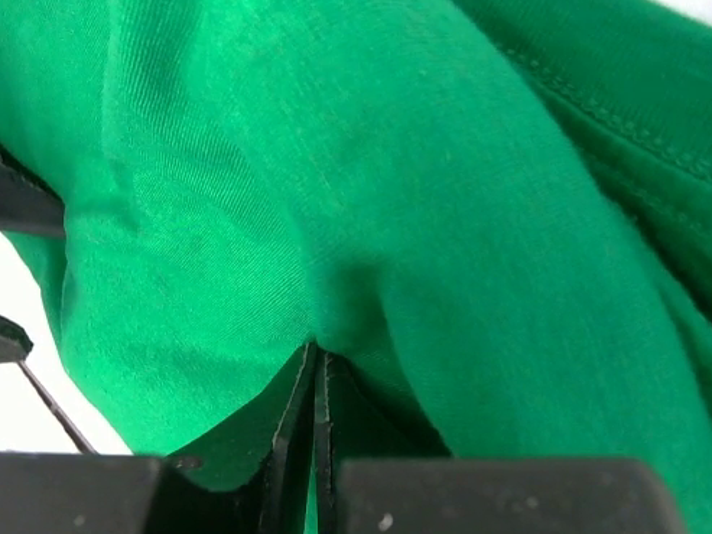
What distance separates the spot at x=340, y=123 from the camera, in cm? 10.6 centimetres.
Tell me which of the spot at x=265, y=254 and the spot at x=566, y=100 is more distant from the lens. The spot at x=265, y=254.
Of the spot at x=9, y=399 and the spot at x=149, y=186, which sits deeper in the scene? The spot at x=9, y=399.
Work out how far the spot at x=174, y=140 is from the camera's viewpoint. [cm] 13.9 centimetres.
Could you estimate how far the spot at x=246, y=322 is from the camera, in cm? 14.8 centimetres.
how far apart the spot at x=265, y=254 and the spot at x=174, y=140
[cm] 3.6 centimetres.
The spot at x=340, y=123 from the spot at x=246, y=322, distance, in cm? 6.4 centimetres.
